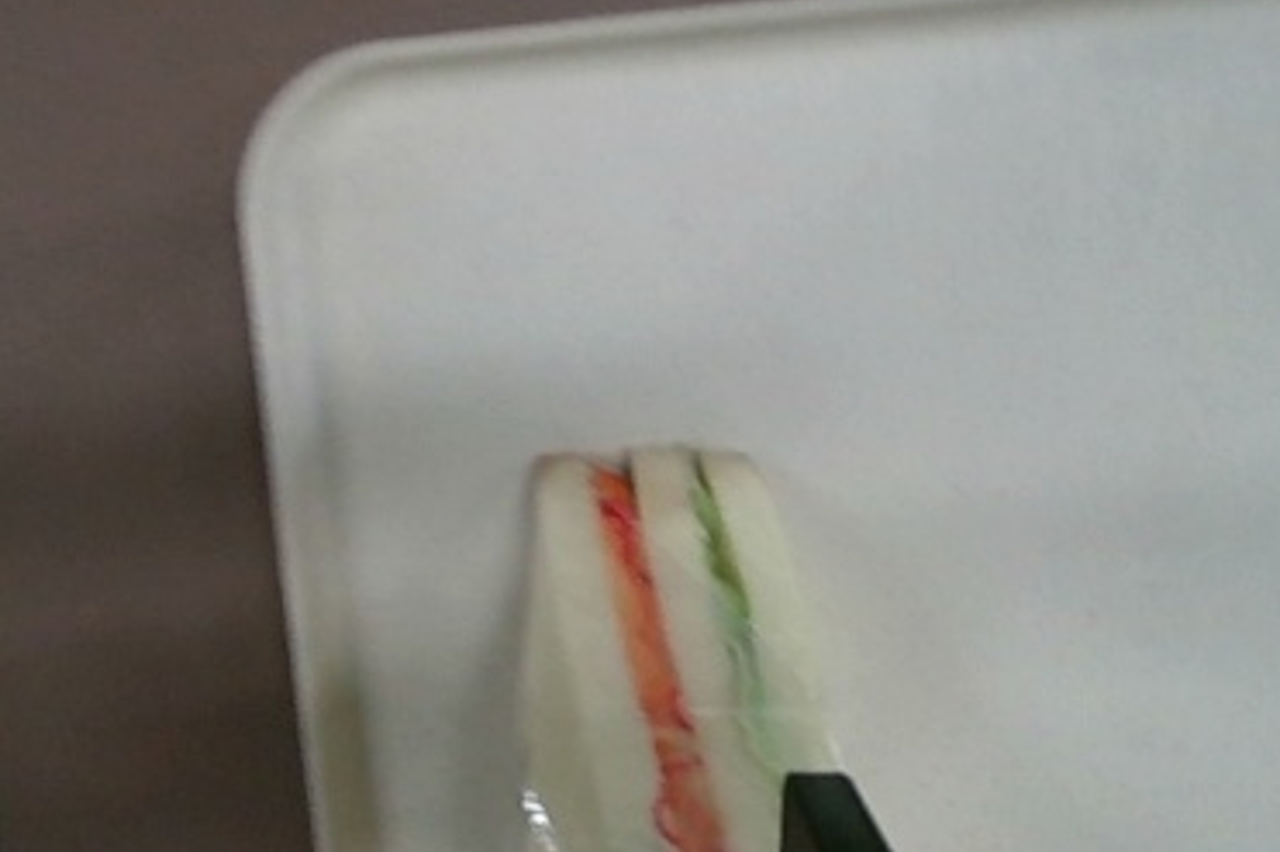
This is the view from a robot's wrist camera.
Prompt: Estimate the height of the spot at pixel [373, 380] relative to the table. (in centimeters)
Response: about 0.0 cm

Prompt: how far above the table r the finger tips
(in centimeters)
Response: about 13.5 cm

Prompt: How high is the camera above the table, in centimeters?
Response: about 29.0 cm

